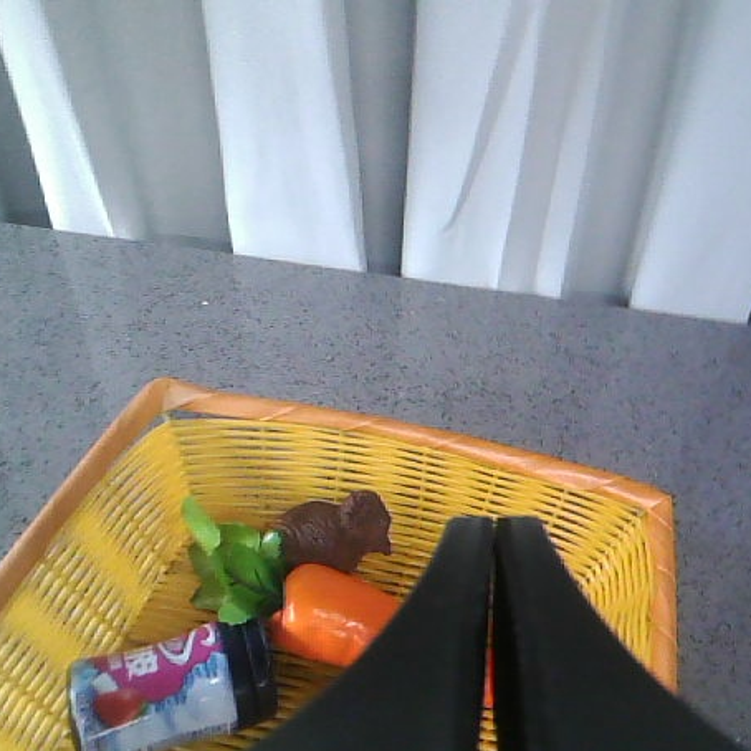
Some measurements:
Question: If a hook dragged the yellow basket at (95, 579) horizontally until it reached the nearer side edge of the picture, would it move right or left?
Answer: left

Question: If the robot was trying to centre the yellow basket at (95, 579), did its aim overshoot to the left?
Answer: no

